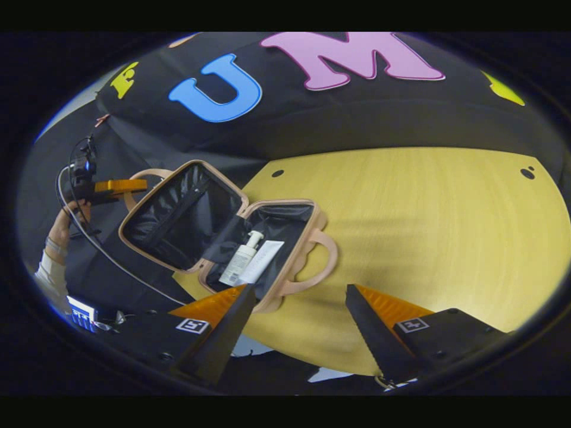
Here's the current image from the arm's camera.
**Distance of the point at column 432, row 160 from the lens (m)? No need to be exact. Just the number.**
0.37

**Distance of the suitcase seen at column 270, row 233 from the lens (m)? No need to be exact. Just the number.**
0.47

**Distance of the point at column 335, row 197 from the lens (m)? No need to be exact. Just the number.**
0.47

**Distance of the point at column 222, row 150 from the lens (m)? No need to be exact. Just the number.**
0.63

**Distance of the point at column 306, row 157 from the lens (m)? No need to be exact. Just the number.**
0.68

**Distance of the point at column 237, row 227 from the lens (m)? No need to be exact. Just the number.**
0.49

